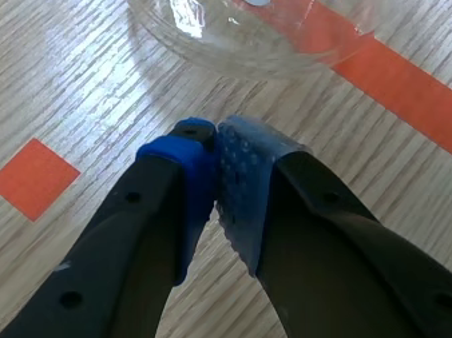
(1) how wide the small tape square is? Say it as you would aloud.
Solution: Two centimetres
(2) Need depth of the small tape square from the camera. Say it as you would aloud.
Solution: Sixteen centimetres
